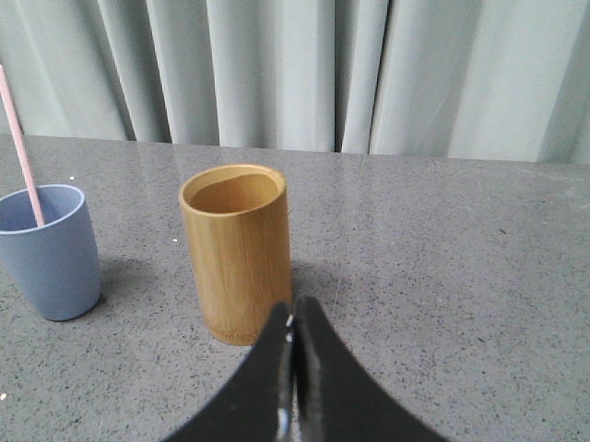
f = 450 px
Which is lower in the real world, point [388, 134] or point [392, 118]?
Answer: Point [388, 134].
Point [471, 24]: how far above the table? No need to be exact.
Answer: 18 cm.
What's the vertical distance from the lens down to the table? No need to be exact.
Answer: 29 cm.
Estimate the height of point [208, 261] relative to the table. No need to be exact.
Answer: 9 cm.
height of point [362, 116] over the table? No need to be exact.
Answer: 6 cm.
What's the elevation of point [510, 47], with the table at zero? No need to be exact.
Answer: 15 cm.
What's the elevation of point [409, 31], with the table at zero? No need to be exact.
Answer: 18 cm.
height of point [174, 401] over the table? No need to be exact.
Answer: 0 cm.
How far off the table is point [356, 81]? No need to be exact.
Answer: 11 cm.
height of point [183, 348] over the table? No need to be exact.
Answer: 0 cm.
